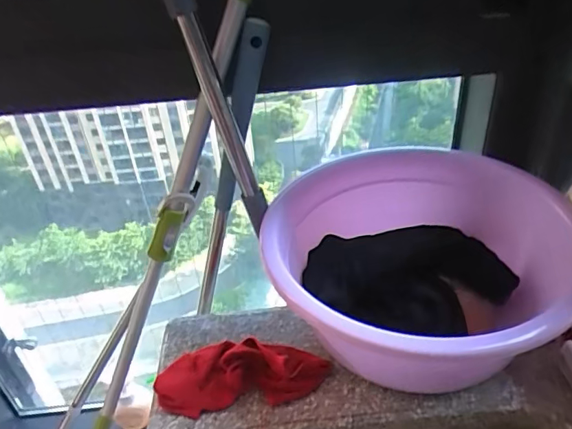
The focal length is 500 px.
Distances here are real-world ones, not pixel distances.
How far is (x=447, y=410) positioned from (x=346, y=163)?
36.7cm

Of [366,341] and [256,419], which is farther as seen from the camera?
[256,419]

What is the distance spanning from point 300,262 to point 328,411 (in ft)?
0.764

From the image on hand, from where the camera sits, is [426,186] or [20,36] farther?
[426,186]

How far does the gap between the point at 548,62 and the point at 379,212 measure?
0.301 meters

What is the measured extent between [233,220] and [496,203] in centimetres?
38.6

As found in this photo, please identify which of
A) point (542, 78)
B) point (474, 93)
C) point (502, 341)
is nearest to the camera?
point (502, 341)

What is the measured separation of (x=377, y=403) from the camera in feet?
1.983

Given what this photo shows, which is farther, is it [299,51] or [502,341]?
[299,51]

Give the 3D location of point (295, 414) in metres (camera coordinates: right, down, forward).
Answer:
(0.011, 0.240, 0.601)

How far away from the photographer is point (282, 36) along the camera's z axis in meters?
0.650

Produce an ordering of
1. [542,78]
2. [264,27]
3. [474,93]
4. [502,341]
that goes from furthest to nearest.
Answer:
[474,93], [542,78], [264,27], [502,341]

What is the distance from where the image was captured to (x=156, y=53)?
0.631 meters

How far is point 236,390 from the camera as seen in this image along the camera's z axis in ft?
2.025

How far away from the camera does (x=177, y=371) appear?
24.93 inches

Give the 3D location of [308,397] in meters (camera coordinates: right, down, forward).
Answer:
(0.028, 0.224, 0.616)

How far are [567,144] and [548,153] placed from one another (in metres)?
0.033

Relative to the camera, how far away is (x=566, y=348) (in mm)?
592

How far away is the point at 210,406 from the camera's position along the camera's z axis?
0.609 meters

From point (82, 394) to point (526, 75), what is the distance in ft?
3.265

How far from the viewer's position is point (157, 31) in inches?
23.92

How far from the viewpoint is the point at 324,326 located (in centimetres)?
51.4

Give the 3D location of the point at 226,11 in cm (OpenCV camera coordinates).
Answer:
(-7.4, -25.2, 62.3)
